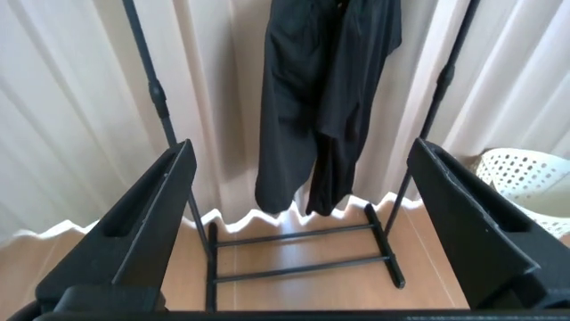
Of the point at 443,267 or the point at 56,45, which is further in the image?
the point at 443,267

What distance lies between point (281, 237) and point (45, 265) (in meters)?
1.054

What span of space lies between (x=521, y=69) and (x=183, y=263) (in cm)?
146.7

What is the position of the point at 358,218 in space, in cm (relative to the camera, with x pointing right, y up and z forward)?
(36.4, -27.4, 140.0)

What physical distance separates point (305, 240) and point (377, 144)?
53.4cm

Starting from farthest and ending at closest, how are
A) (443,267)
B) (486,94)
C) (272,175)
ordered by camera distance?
(443,267) > (486,94) > (272,175)

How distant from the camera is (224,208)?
4.214 ft

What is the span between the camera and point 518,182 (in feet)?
4.386

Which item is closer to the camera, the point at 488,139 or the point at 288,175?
the point at 288,175

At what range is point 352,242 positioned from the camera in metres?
1.302

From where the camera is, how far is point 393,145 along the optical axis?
1142mm

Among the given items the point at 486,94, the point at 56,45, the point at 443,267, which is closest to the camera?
the point at 56,45

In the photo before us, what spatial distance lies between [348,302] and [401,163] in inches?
25.23

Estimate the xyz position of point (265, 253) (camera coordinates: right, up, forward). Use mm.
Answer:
(-76, -413, 1298)

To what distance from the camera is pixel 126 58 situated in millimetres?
840

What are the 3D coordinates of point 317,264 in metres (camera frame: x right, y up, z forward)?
(0.146, -0.436, 1.226)

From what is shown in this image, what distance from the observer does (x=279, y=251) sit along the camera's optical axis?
1.300 metres

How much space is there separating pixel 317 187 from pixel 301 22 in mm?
444

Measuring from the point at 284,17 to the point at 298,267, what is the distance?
39.66 inches

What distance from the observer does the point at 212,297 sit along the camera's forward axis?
44.83 inches

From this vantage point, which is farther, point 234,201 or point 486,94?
point 234,201

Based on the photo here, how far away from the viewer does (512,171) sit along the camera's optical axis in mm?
1319

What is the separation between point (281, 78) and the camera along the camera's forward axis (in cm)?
55.1
